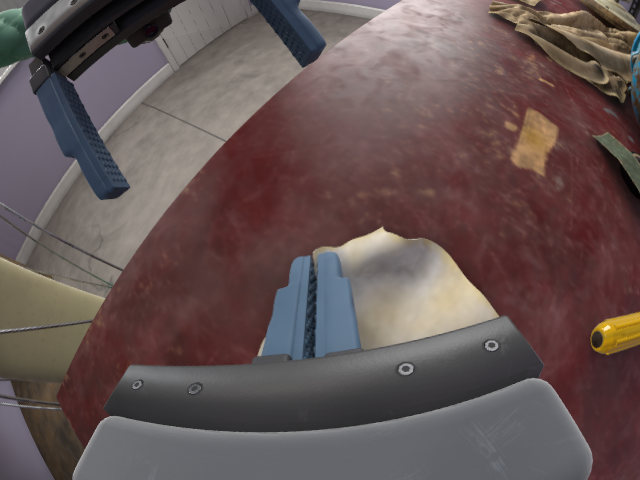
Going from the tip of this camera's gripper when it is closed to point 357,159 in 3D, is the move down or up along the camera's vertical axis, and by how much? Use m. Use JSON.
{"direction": "up", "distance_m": 0.071}

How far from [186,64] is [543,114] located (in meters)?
2.321

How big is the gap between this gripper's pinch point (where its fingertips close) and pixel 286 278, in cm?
2.2

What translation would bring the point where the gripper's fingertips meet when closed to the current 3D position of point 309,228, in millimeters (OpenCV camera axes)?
(-5, -23, 19)

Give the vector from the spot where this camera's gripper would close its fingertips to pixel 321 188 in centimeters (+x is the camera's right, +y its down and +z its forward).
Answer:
(0.2, -5.0, 2.9)

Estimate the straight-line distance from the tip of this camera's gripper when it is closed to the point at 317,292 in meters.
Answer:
0.038

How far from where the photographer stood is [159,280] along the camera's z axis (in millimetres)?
174

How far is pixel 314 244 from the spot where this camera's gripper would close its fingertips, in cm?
2.1

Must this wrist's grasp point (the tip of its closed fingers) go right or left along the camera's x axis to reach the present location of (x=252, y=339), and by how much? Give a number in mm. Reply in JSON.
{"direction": "left", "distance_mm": 38}

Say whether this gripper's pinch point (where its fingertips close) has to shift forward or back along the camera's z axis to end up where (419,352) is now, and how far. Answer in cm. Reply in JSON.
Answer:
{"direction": "back", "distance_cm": 9.5}

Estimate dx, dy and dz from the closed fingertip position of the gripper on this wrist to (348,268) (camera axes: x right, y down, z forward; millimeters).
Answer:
(17, -1, 3)

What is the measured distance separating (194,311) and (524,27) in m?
0.470

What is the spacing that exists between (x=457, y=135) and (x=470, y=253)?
9.3 cm

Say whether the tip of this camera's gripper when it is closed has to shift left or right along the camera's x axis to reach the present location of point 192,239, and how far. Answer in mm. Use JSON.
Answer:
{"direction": "left", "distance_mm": 88}

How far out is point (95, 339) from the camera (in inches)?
6.46

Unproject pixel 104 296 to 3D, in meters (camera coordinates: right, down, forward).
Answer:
(-1.032, 0.270, 1.051)

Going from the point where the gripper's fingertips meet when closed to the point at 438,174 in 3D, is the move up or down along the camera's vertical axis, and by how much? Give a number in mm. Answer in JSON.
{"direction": "up", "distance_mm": 60}

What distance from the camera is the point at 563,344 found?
11.8cm

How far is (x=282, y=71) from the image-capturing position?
56.11 inches

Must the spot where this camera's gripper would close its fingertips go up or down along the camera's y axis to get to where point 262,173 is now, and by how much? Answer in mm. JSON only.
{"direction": "up", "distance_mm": 64}
